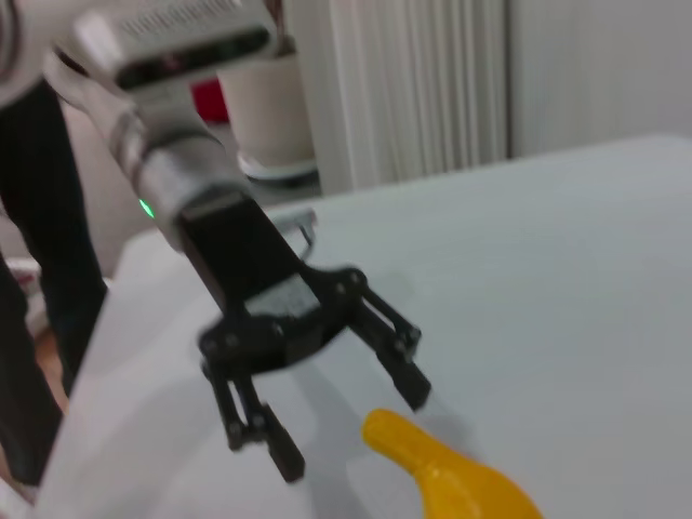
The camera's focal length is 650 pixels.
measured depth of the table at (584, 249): 56 cm
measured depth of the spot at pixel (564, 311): 49 cm
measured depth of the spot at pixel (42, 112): 107 cm
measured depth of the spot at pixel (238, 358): 30 cm
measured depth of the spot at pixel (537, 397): 42 cm
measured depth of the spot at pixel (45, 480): 43 cm
